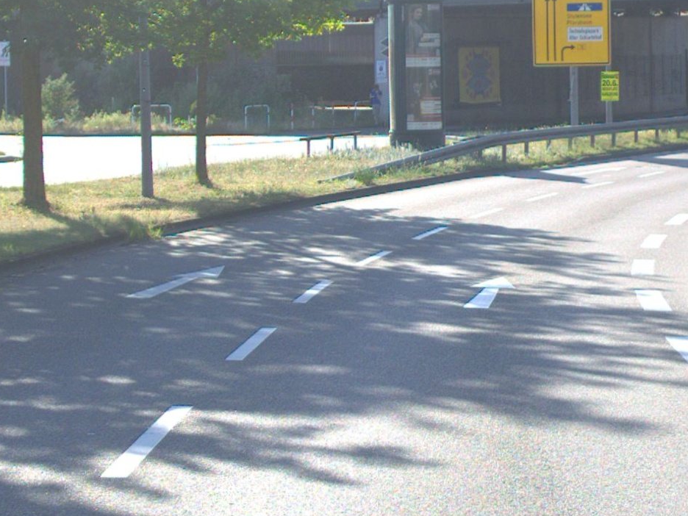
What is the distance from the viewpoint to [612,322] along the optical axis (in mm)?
21594

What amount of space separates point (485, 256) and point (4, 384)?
652 inches

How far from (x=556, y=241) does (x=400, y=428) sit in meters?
21.5

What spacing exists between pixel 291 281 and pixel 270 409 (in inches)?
443

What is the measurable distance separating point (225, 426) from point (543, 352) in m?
5.49

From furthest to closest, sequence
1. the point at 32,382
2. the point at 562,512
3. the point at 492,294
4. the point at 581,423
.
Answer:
1. the point at 492,294
2. the point at 32,382
3. the point at 581,423
4. the point at 562,512

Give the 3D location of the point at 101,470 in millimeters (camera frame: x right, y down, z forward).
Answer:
(-1126, 980, 11770)

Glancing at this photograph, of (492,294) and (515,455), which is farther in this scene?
(492,294)

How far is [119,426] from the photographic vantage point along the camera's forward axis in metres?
13.6

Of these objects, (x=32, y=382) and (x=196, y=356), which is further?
(x=196, y=356)

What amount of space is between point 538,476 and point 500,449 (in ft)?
3.21

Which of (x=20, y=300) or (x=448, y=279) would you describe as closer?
(x=20, y=300)

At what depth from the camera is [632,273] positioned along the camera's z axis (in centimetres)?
2881

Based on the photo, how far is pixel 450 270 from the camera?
2861cm

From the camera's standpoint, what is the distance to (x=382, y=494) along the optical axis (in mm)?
11180

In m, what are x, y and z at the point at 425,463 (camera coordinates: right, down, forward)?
(0.39, 0.99, 12.27)

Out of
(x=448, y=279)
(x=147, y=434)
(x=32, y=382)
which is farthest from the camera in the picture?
(x=448, y=279)

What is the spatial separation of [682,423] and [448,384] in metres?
2.29

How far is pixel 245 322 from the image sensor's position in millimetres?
20885

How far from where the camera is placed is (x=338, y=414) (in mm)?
14292

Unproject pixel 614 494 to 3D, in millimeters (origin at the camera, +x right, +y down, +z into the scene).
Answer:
(1203, 1042, 11190)

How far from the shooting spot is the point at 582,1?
76.1 metres

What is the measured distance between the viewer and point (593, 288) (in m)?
26.0
